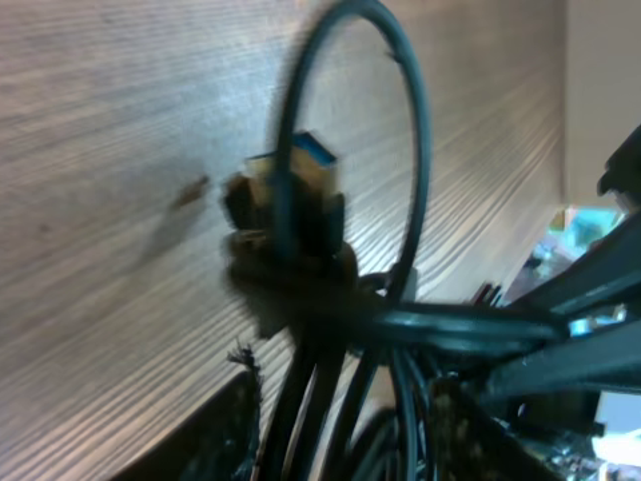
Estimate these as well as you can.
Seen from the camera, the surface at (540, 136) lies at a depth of 660 mm.
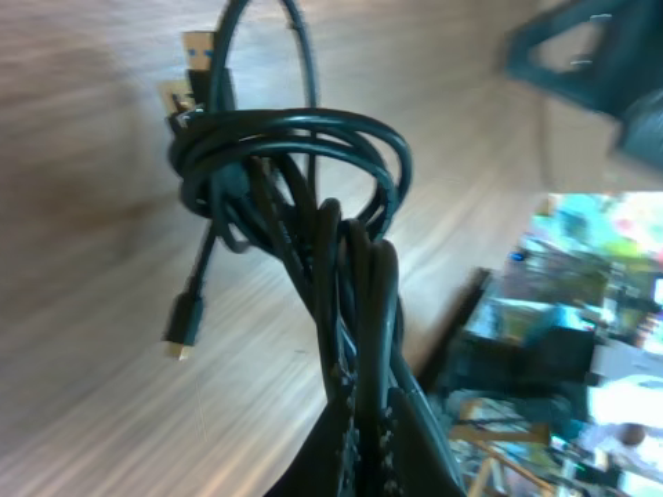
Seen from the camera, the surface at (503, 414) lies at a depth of 462 mm.
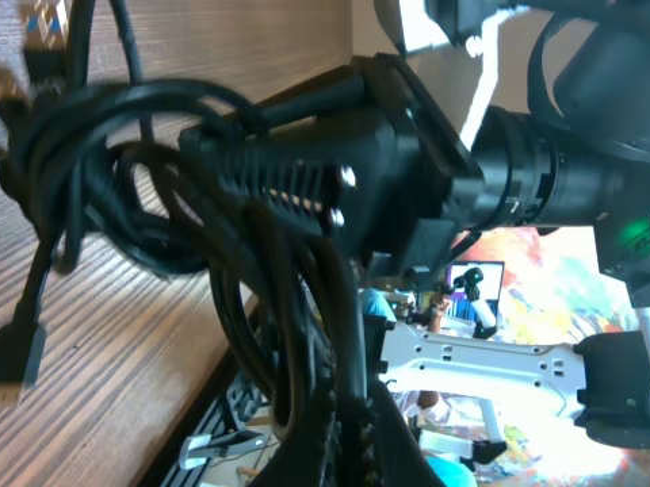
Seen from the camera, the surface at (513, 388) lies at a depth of 401 mm.
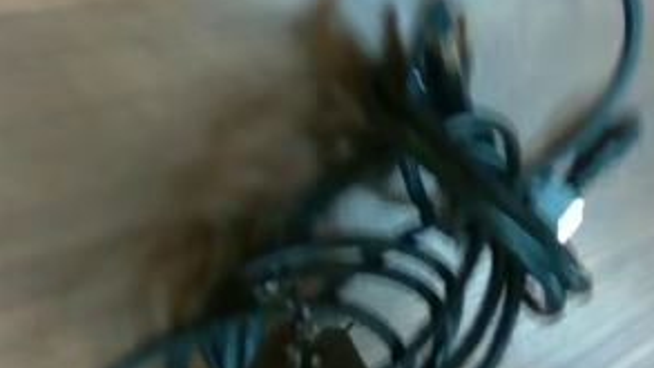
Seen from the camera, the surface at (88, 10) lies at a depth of 178 mm.
